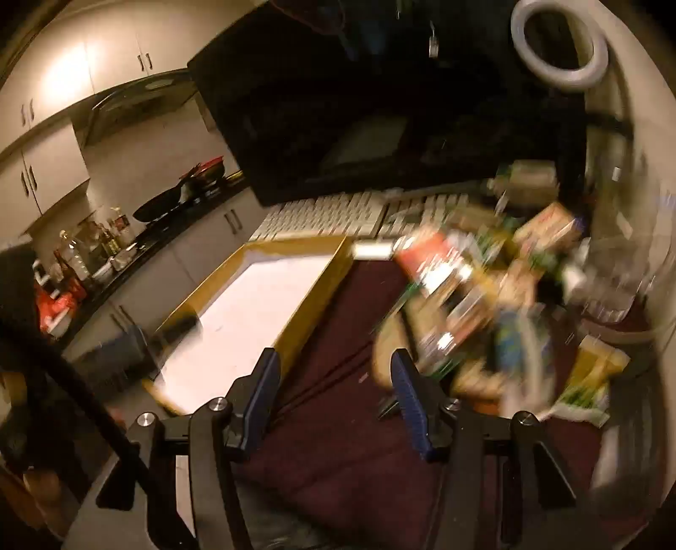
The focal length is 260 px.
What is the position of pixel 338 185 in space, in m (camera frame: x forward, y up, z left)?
(0.505, 0.205, -0.005)

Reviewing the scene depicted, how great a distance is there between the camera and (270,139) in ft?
1.595

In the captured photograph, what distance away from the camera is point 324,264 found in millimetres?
371

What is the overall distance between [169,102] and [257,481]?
1.861 metres

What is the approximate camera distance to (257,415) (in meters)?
0.078

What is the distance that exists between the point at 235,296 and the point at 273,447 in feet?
0.804

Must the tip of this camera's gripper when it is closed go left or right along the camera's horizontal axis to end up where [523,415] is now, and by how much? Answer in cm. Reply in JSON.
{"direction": "right", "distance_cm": 6.3}

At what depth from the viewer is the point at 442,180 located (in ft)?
1.307

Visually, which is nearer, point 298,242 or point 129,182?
point 298,242

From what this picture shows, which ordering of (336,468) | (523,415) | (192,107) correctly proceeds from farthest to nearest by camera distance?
1. (192,107)
2. (336,468)
3. (523,415)

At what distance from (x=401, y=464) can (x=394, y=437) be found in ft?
0.076

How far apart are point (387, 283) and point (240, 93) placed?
49.3 centimetres

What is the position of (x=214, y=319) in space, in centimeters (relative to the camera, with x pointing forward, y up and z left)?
(34.2, -4.7, 17.2)

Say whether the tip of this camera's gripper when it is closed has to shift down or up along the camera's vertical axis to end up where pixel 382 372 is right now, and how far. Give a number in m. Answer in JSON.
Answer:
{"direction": "down", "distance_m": 0.035}

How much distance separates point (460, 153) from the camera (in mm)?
350

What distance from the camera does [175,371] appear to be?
0.277m

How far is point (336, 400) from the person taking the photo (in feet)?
0.673

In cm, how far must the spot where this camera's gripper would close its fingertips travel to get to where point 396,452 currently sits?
9.6

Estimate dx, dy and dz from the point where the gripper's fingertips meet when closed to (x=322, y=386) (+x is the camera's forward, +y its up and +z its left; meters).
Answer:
(0.091, -0.052, 0.013)

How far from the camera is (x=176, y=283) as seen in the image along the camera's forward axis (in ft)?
3.276

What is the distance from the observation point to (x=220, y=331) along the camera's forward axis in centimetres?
31.7

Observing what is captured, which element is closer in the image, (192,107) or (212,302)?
(212,302)

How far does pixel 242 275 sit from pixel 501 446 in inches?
16.59

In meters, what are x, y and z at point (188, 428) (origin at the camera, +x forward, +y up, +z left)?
(0.061, -0.043, 0.044)

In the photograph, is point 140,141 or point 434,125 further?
point 140,141

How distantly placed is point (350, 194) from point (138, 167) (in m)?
1.372

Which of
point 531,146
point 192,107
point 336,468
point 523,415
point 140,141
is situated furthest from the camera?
point 192,107
